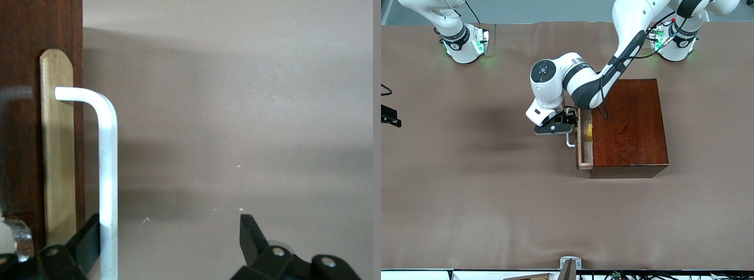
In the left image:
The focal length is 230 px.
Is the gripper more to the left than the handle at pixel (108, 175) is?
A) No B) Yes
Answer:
A
